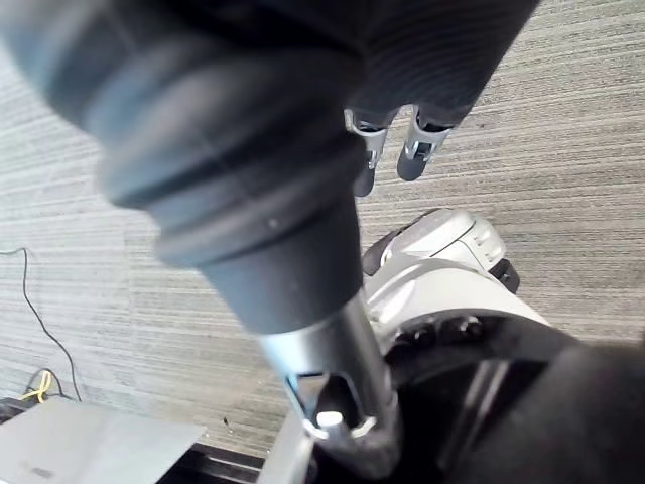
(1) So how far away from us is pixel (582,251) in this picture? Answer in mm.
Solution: 488 millimetres
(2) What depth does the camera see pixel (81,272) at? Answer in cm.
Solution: 105.8 centimetres
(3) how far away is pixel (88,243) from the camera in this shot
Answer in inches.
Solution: 40.8 inches
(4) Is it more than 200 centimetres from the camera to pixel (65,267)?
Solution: nope
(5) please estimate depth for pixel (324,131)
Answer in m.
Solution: 0.048 metres
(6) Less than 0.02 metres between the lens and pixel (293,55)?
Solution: nope
